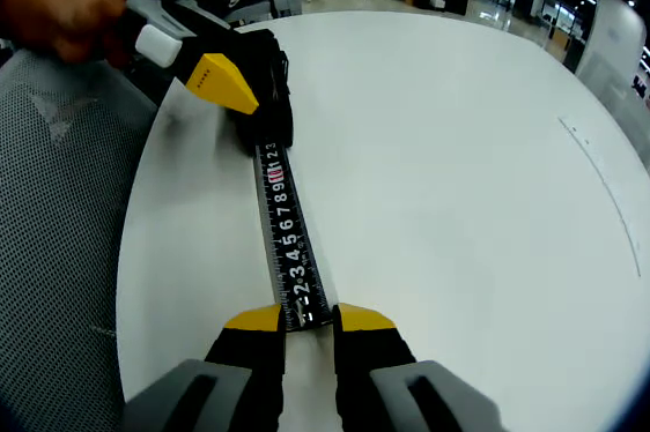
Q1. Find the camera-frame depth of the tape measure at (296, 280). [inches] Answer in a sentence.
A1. The z-distance from the camera to the tape measure at (296, 280) is 4.9 in.

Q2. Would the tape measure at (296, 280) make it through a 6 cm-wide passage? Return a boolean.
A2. true

